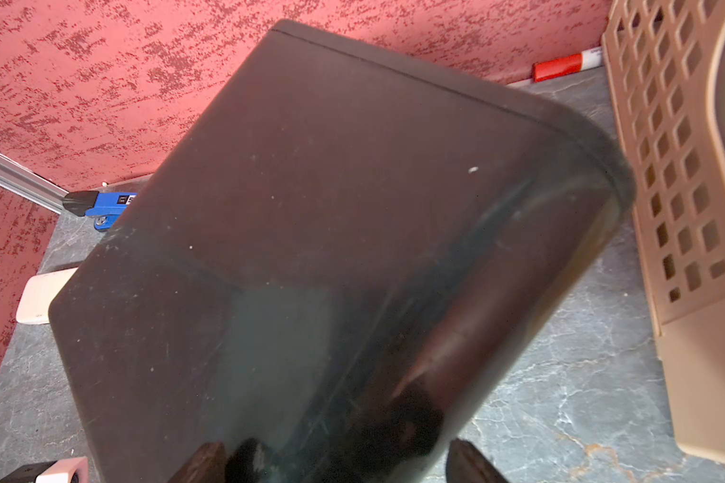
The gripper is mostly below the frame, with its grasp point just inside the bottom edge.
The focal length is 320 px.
right of the claw: the red-and-white marker? Reply YES or NO.

YES.

Which way, up or down in its own camera frame, should the end effector shift to point directly at the red-and-white marker? Use a full sentence.

Judging by the wrist camera, the tool tip reaches alignment with the red-and-white marker by moving up.

How far does the hand need to go straight ahead to be even with the red-and-white marker? Use a full sentence.

Along where the gripper points, the separation between its tips and the red-and-white marker is 28.4 centimetres.

